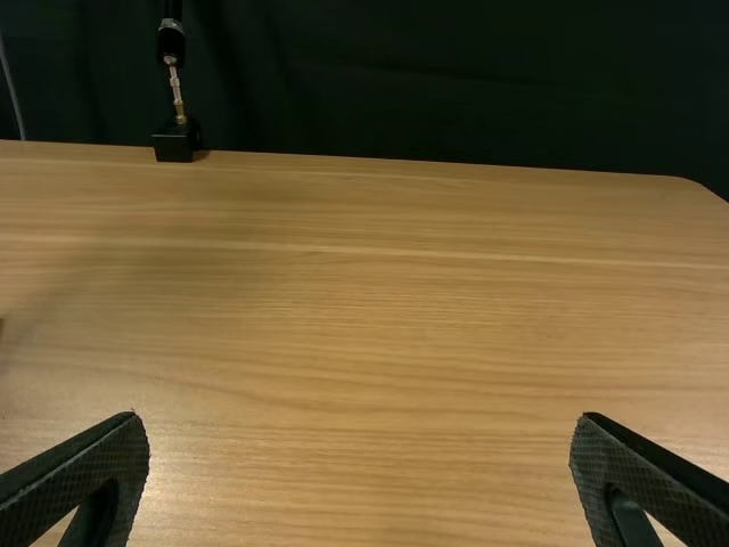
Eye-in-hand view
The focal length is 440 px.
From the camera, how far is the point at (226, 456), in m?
0.244 m
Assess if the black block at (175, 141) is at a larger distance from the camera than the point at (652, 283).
Yes
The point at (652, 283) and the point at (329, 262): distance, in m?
0.295 m
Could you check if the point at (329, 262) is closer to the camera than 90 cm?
Yes
